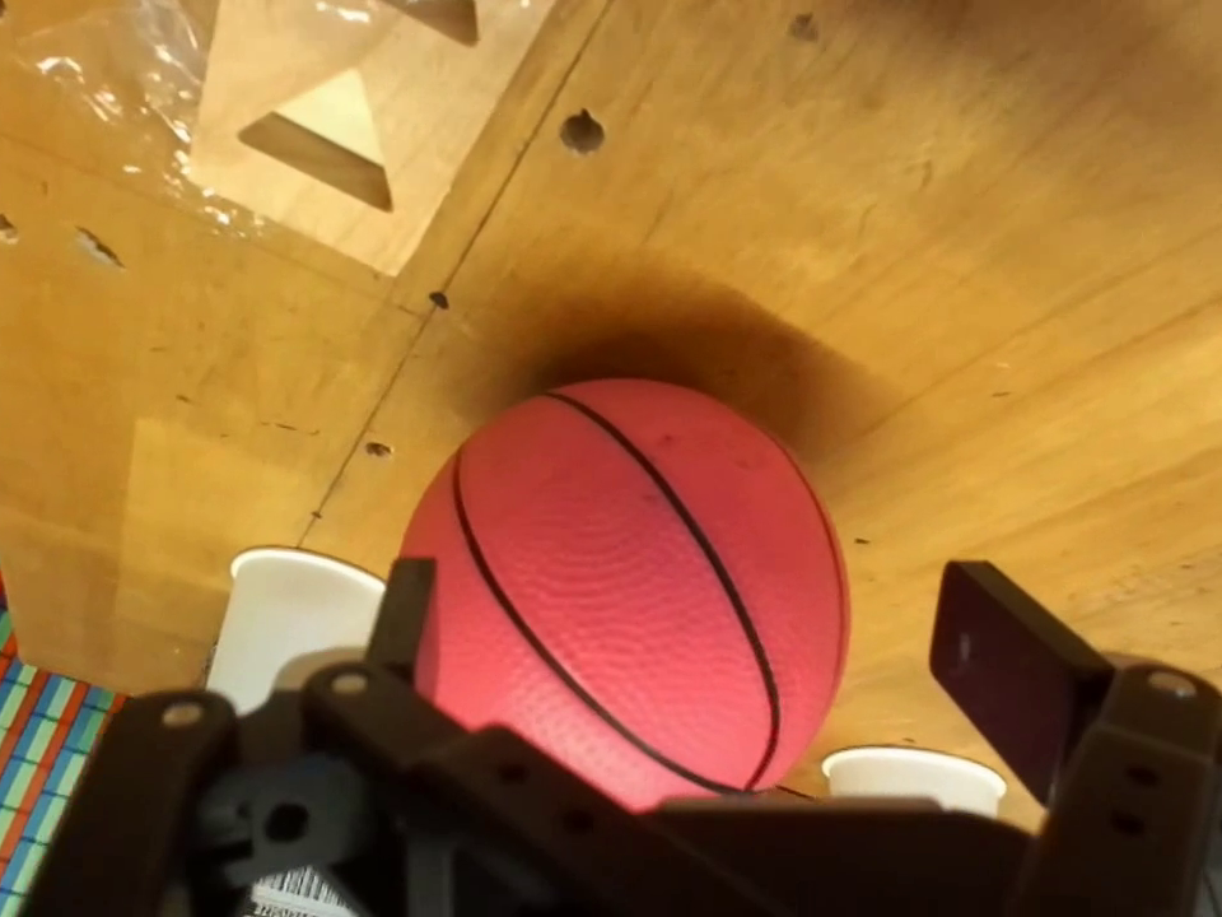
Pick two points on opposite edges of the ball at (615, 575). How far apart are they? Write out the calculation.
True size: about 10.4 cm
Opposite edges: (434, 485), (836, 685)
Size in the image = sqrt((836 - 434)^2 + (685 - 485)^2) = 449 px
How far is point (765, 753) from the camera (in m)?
0.21
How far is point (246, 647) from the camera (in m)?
0.40
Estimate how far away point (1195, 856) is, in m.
0.08
